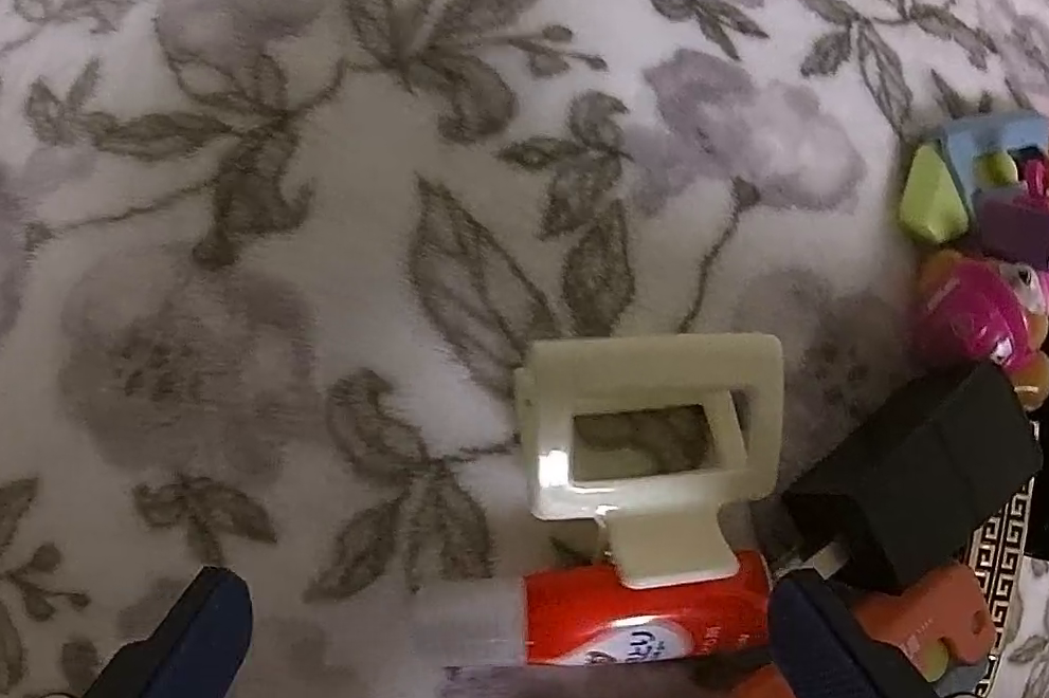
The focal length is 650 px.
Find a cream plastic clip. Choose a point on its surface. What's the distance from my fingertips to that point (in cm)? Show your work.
Where the fingertips would meet: at (503, 562), depth ≈ 13.1 cm
Cream plastic clip: at (657, 518), depth ≈ 12.3 cm
Forward = object depth - fingertip depth = 12.3 - 13.1 = -0.8 cm
Right of the fingertips ≈ 3.0 cm
Down from the fingertips ≈ -1.0 cm
Distance = √(forward² + right² + down²) = √((-0.8)² + 3.0² + (-1.0)²) = 3.3 cm
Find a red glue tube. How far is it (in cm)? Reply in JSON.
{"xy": [581, 614], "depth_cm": 11.9}
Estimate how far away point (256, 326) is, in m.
0.144
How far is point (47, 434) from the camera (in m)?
0.137
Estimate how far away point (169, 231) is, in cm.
14.5
